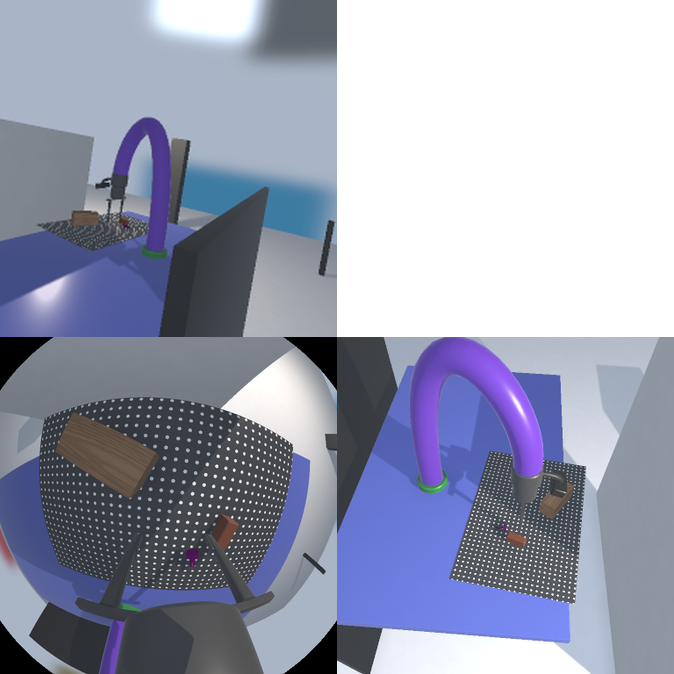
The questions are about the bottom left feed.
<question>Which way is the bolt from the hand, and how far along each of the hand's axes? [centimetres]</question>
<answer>right: 3 / down: 4 / forward: 1</answer>
